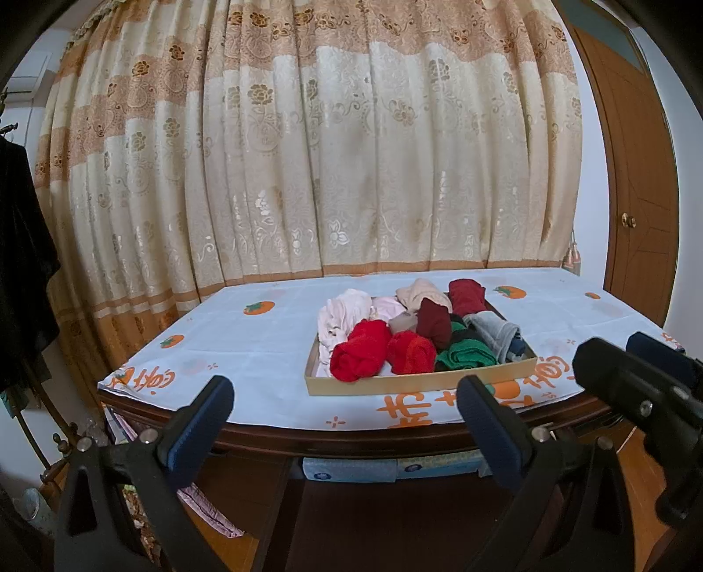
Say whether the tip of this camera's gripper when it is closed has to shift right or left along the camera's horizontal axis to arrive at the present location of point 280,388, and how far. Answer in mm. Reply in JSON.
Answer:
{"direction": "left", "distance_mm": 85}

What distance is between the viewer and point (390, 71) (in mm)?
535

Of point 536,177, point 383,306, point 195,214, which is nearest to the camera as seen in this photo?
point 383,306

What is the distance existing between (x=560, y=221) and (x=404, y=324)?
72.6cm

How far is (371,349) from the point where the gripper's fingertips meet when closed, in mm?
189

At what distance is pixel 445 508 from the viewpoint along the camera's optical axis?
0.882ft

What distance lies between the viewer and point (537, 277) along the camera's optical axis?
638 mm

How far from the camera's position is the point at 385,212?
710 millimetres

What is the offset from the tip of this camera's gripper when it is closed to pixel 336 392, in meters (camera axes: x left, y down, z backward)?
(0.009, 0.077, -0.185)

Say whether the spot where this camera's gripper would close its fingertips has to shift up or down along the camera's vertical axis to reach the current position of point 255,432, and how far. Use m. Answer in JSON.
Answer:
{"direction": "down", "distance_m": 0.115}

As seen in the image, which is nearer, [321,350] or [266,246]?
[321,350]

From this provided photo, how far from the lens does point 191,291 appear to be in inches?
32.08

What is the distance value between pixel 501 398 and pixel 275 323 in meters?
0.436

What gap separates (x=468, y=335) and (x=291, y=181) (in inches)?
23.90

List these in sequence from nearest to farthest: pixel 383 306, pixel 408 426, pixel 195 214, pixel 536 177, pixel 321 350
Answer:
pixel 408 426
pixel 321 350
pixel 383 306
pixel 536 177
pixel 195 214

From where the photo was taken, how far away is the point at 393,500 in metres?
0.299

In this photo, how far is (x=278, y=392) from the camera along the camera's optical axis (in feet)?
1.083

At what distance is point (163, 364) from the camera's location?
402 millimetres

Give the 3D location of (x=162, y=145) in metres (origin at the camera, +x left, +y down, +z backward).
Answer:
(0.585, -0.499, -0.608)

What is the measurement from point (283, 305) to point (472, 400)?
0.576 metres

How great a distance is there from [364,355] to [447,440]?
13.4 centimetres

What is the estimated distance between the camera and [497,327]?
0.330 meters

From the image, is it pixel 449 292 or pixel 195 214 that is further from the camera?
pixel 195 214

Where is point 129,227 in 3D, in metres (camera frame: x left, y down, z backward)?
(0.785, -0.267, -0.723)

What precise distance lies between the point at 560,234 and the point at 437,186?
1.531ft

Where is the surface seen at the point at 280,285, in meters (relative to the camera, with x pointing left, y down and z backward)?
(0.188, -0.045, -0.785)
